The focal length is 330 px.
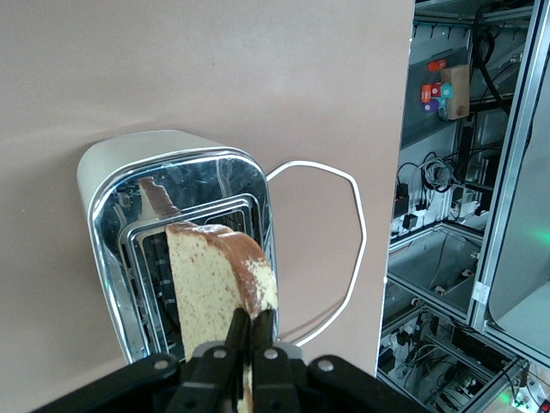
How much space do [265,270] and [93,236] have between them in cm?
15.2

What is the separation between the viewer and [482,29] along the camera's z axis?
1734 mm

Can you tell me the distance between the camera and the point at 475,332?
1.32 metres

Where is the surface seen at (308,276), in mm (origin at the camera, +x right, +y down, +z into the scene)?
(60, 130, 631)

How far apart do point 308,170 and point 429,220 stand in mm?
1715

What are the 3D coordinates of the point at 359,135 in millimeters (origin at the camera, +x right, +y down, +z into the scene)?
(147, -130, 594)

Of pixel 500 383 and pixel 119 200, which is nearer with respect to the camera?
pixel 119 200

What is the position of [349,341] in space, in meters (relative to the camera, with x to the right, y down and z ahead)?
(0.167, 0.308, 0.768)

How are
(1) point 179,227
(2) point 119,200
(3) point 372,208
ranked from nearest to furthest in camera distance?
(1) point 179,227
(2) point 119,200
(3) point 372,208

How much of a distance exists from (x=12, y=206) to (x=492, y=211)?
127.4 centimetres

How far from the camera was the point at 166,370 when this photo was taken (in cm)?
10.6

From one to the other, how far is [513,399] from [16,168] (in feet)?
7.88

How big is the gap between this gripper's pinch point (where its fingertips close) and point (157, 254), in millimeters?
137

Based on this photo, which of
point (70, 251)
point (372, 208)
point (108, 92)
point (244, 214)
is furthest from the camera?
point (372, 208)

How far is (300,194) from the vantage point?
56.0cm

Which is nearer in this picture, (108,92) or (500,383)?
(108,92)

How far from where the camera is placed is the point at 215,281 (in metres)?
0.17

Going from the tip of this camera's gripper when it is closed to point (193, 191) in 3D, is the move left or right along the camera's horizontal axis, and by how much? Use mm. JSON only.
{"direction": "left", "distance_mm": 56}

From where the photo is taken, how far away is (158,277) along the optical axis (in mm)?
275

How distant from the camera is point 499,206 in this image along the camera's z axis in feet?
3.58

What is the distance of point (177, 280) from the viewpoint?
8.53 inches

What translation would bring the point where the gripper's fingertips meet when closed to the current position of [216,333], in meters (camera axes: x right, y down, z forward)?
(-0.023, 0.010, 0.020)

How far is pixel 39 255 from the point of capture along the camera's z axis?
37.7 cm

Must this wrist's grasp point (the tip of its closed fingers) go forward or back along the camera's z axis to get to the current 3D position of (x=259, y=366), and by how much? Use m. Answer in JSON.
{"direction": "back", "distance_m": 0.054}

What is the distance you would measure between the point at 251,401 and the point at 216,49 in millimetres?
402

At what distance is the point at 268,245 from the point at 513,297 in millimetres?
1425

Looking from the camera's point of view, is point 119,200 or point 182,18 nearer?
point 119,200
